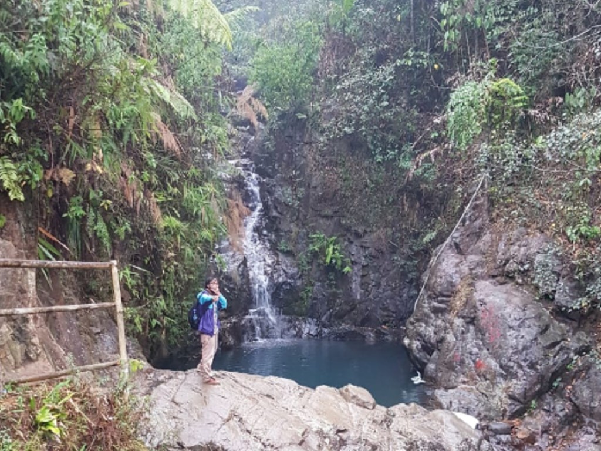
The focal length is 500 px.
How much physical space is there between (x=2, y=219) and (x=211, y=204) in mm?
4015

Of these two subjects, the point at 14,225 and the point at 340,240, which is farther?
the point at 340,240

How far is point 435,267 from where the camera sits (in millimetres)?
10570

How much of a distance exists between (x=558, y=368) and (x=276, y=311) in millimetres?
8025

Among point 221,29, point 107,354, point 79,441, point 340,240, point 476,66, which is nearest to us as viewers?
point 79,441

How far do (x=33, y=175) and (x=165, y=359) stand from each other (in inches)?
216

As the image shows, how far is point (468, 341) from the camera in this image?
28.8 feet

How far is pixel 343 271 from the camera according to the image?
46.0ft

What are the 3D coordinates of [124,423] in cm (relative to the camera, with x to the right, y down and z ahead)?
(-134, 151, 380)

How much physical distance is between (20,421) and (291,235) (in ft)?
39.3

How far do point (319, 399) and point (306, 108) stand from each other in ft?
34.8

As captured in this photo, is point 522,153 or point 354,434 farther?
point 522,153

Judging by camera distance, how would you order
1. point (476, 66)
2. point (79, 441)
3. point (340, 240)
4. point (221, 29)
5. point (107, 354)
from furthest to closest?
point (340, 240) → point (476, 66) → point (221, 29) → point (107, 354) → point (79, 441)

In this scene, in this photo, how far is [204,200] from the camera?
8734 millimetres

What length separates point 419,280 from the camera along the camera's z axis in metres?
13.5

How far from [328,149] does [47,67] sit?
1029 centimetres

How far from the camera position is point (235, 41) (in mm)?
17828

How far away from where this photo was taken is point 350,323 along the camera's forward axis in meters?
14.0

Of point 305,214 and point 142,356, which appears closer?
point 142,356

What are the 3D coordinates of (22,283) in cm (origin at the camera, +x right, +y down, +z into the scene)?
(-268, 56, 481)

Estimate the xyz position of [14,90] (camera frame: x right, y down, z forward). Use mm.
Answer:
(-2972, -1399, 5180)

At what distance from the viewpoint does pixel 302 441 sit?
523 centimetres

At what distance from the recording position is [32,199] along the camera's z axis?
18.6 feet
